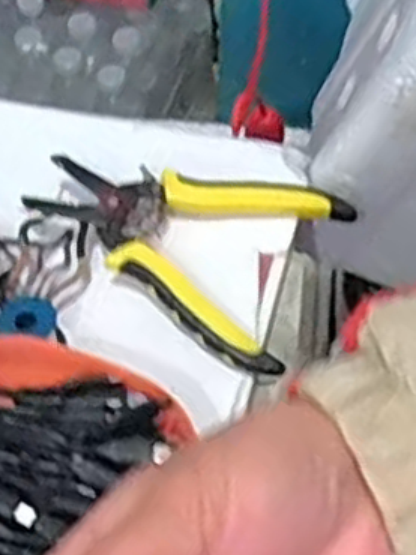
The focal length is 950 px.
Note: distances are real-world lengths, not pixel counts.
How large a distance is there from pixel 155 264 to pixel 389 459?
0.755 feet

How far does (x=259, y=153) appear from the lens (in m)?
0.535

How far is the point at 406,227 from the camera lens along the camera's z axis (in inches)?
21.20

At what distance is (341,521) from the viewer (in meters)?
0.265

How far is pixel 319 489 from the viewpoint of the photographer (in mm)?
260

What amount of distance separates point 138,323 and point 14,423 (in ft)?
0.315

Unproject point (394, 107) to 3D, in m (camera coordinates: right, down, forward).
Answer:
(0.088, -0.081, 0.454)

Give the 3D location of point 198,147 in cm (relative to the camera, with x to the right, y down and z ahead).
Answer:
(-0.5, -7.5, 54.2)

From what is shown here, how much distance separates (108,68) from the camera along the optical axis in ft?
3.238

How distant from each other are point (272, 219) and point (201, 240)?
0.127ft

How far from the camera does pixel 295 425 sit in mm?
270

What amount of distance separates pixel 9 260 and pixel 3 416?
0.345ft

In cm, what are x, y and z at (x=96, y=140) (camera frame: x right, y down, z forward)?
(-6.5, -8.1, 55.0)

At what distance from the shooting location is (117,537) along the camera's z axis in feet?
0.789

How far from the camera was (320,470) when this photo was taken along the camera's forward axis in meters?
0.262

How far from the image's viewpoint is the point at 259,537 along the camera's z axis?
0.822 ft

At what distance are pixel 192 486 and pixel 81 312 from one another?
241mm

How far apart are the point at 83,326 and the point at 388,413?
0.774ft
